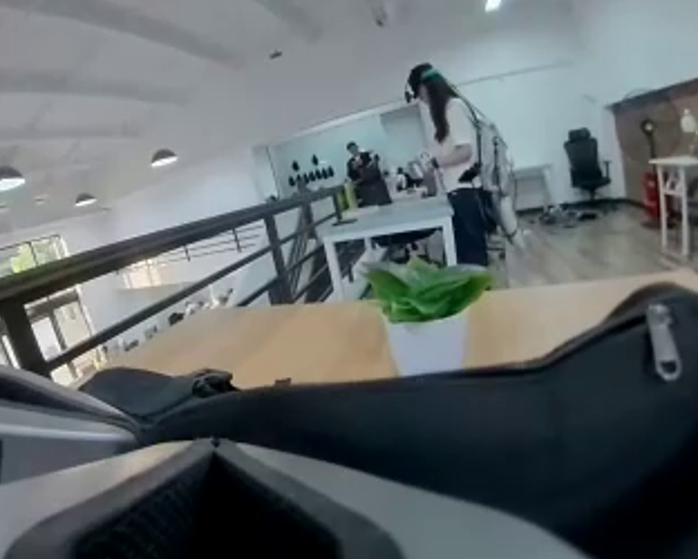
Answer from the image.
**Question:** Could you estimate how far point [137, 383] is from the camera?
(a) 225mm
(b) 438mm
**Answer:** a

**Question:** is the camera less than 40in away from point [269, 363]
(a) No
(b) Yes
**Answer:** b

